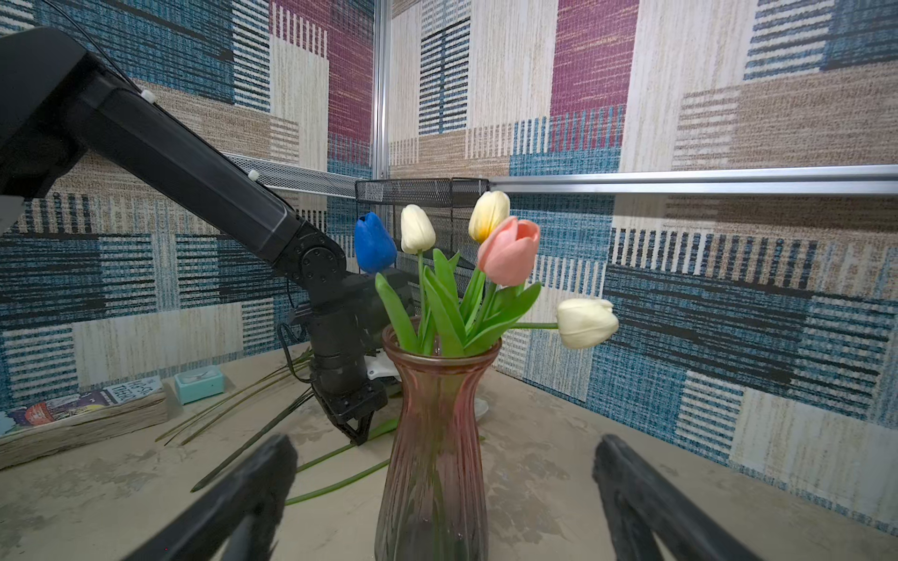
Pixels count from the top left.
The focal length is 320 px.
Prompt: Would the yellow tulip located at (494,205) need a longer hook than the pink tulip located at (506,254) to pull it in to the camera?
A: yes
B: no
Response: A

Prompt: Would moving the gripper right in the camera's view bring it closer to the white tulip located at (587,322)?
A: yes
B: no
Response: A

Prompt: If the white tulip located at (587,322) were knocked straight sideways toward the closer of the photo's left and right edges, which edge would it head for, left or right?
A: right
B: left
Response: A

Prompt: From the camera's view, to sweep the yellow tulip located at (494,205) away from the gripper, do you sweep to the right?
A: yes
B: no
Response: A

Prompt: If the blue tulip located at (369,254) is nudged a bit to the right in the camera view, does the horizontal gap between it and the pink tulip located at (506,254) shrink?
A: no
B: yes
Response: B

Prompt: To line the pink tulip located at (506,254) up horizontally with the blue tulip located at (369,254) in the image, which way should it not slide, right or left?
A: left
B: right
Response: B

